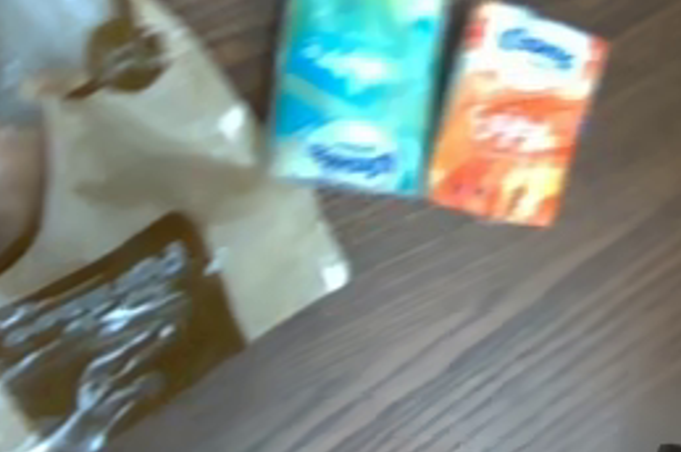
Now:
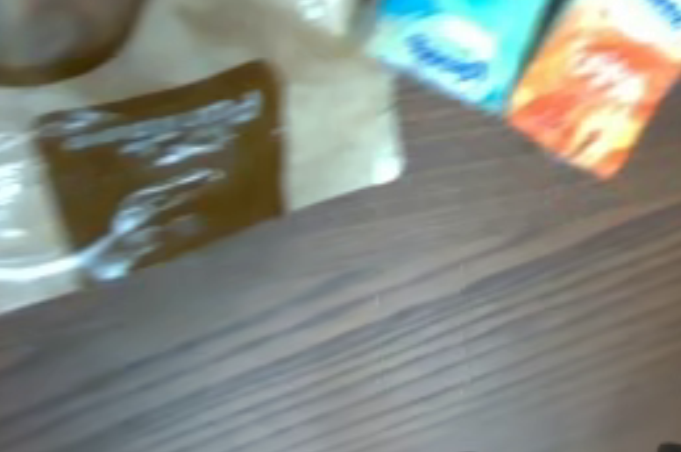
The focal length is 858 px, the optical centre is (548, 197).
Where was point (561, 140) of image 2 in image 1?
[489, 204]
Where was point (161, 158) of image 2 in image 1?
[105, 328]
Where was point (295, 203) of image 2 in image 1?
[254, 333]
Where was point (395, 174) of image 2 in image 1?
[345, 278]
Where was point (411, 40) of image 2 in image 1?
[312, 152]
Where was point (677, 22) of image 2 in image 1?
[565, 63]
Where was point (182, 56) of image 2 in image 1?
[93, 230]
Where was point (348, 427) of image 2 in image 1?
out of view
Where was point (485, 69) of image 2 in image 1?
[391, 160]
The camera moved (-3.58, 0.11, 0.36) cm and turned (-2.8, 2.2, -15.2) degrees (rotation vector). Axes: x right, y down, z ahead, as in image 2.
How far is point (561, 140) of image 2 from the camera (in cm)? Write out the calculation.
In image 1: (489, 204)
Lens distortion: small
Corrected for the turn = (489, 204) rotated by (2.8, -2.2, 15.2) degrees = (462, 142)
Parallax in x = 462 - 561 = -99 px
Pixels from centre = 462 - 548 = -86 px
Depth = (focal length * move right - pixels from centre * move ahead) / parallax = (858 * (-3.58) - (-86) * 0.36) / (-99) = (-3071.64 - (-30.96)) / (-99) = -3040.68 / (-99) = 30.7 cm
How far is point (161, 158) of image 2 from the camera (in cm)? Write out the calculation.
In image 1: (105, 328)
Lens distortion: small
Corrected for the turn = (105, 328) rotated by (2.8, -2.2, 15.2) degrees = (50, 161)
Parallax in x = 50 - 161 = -111 px
Pixels from centre = 50 - 548 = -498 px
Depth = (focal length * move right - pixels from centre * move ahead) / parallax = (858 * (-3.58) - (-498) * 0.36) / (-111) = (-3071.64 - (-179.28)) / (-111) = -2892.36 / (-111) = 26.1 cm
